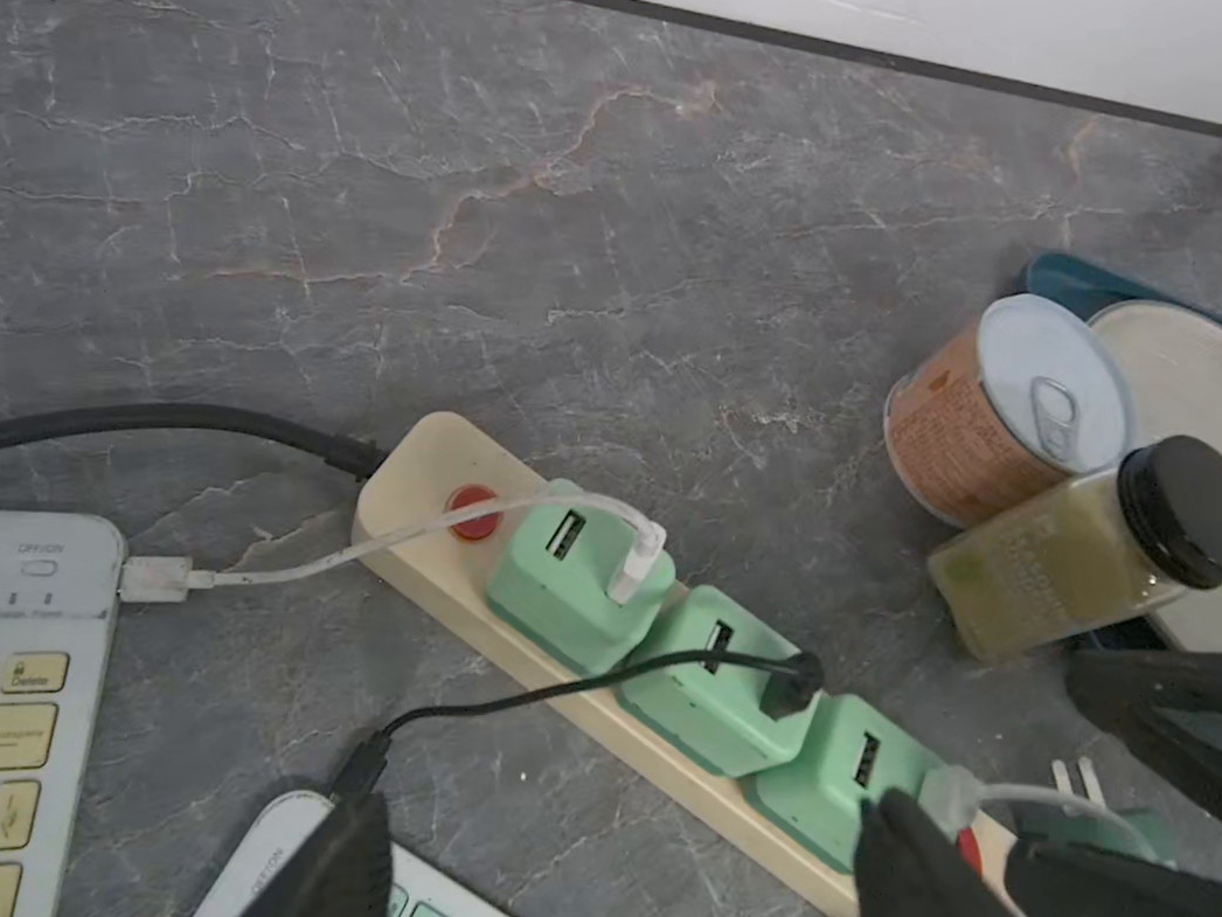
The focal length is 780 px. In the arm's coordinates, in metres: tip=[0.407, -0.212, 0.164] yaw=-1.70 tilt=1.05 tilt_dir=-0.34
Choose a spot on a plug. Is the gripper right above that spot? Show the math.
Plug: pixel (702, 706)
Spot straight below the gripper: (440, 848)
Gap right in the picture ~ 0.047 m
Gap up in the picture ~ 0.026 m
Picture right, in the arm's axes = (cos(yaw), sin(yaw)) = (cos(-1.70), sin(-1.70)) = (-0.129, -0.992)
Picture up, in the arm's axes = (-sin(yaw), cos(yaw)) = (0.992, -0.129)
Move = gap right * picture right + gap up * picture up = 0.047 * (-0.129, -0.992) + 0.026 * (0.992, -0.129) = (0.020, -0.050) m
New position = tip + move = (0.407, -0.212) + (0.020, -0.050) = (0.427, -0.262) m
Length of the move = sqrt(0.020**2 + (-0.050)**2) = 0.054 m
Lined up (within 0.02 m)? 0.054 >= 0.02, so no
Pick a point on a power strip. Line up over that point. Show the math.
Power strip: pixel (438, 570)
Spot straight below the gripper: (440, 848)
Gap right in the picture ~ -0.013 m
Gap up in the picture ~ 0.065 m
Picture right, in the arm's axes = (cos(yaw), sin(yaw)) = (cos(-1.70), sin(-1.70)) = (-0.129, -0.992)
Picture up, in the arm's axes = (-sin(yaw), cos(yaw)) = (0.992, -0.129)
Move = gap right * picture right + gap up * picture up = -0.013 * (-0.129, -0.992) + 0.065 * (0.992, -0.129) = (0.066, 0.005) m
New position = tip + move = (0.407, -0.212) + (0.066, 0.005) = (0.473, -0.207) m
Length of the move = sqrt(0.066**2 + 0.005**2) = 0.066 m
Lined up already (within 0.02 m)? 0.066 >= 0.02, so no
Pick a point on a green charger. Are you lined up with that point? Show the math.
Green charger: pixel (555, 570)
Spot straight below the gripper: (440, 848)
Gap right in the picture ~ 0.009 m
Gap up in the picture ~ 0.053 m
Picture right, in the arm's axes = (cos(yaw), sin(yaw)) = (cos(-1.70), sin(-1.70)) = (-0.129, -0.992)
Picture up, in the arm's axes = (-sin(yaw), cos(yaw)) = (0.992, -0.129)
Move = gap right * picture right + gap up * picture up = 0.009 * (-0.129, -0.992) + 0.053 * (0.992, -0.129) = (0.051, -0.016) m
New position = tip + move = (0.407, -0.212) + (0.051, -0.016) = (0.458, -0.228) m
Length of the move = sqrt(0.051**2 + (-0.016)**2) = 0.053 m
Lined up (within 0.02 m)? 0.053 >= 0.02, so no
